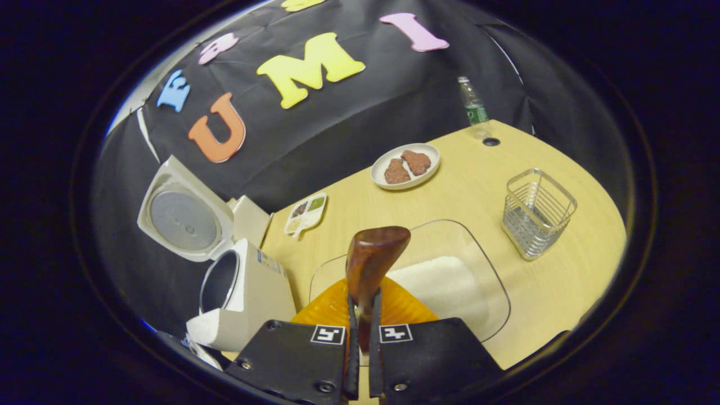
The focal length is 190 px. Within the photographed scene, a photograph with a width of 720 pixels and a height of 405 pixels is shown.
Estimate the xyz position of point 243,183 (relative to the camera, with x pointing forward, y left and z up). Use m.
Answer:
(0.677, 0.521, 0.117)

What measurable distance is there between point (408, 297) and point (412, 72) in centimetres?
75.4

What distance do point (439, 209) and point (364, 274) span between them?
0.293m

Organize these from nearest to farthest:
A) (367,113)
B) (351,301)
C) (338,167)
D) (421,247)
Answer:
(351,301)
(421,247)
(367,113)
(338,167)

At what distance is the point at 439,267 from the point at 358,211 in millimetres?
268

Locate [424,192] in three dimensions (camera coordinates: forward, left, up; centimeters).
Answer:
(39.8, -14.6, 3.7)

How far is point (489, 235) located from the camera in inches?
9.32

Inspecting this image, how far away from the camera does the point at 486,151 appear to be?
38.6 centimetres

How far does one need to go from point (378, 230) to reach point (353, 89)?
659 millimetres

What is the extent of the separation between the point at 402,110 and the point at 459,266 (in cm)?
61.6

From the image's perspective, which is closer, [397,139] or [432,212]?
[432,212]

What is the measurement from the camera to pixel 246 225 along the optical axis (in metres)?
0.541

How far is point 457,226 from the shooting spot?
0.286m

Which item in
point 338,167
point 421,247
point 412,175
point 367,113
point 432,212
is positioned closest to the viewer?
point 421,247

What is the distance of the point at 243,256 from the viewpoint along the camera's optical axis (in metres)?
0.260

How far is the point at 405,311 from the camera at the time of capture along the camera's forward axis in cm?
8.5

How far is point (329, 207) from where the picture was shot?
54.5 cm

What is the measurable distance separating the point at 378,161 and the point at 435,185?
22.8cm

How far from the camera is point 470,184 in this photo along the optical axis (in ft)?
1.113

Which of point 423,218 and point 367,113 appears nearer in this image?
point 423,218

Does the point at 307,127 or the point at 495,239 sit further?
the point at 307,127

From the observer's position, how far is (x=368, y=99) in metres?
0.552

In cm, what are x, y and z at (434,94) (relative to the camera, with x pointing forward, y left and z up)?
(52.9, -28.2, 48.8)
